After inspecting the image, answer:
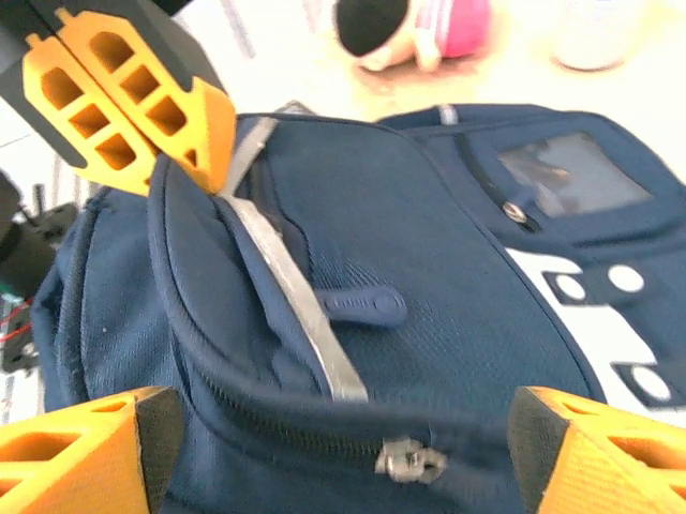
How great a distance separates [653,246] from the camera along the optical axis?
10.61 inches

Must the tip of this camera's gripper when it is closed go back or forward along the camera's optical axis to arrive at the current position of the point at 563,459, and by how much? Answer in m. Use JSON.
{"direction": "back", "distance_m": 0.022}

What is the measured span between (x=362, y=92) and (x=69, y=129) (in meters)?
0.429

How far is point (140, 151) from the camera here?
12.7 cm

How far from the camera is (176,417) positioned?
0.092m

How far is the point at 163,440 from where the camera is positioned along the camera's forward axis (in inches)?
3.41

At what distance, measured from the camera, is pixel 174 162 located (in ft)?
0.421

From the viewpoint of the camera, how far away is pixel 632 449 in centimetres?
7.2

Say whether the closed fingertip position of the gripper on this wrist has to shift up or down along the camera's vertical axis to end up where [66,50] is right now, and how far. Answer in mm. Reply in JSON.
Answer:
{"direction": "up", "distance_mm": 92}

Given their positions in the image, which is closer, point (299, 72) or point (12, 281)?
point (12, 281)

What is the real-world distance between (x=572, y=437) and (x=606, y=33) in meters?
0.479

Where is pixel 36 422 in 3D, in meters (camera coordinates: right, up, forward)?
(-0.054, -0.029, 0.073)

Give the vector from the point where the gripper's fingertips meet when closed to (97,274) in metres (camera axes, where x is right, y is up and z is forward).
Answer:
(-0.081, 0.030, 0.041)

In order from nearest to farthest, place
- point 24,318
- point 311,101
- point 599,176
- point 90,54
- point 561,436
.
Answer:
point 561,436, point 90,54, point 599,176, point 24,318, point 311,101

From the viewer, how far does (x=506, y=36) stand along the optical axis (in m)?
0.506

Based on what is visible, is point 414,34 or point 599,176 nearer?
point 599,176

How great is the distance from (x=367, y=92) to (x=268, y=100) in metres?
0.130

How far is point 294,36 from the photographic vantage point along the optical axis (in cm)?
65.2

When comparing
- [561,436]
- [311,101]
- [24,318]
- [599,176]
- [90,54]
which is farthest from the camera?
[311,101]

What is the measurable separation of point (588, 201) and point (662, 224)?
0.151 ft

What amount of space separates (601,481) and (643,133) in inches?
16.94

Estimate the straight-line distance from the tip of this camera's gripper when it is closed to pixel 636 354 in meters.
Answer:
0.213

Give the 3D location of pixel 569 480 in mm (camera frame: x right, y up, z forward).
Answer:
(38, -38, 70)

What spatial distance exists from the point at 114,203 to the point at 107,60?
51 millimetres

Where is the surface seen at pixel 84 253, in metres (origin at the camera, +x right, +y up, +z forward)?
(-0.086, 0.001, 0.138)

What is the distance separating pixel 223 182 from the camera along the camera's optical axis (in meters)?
0.148
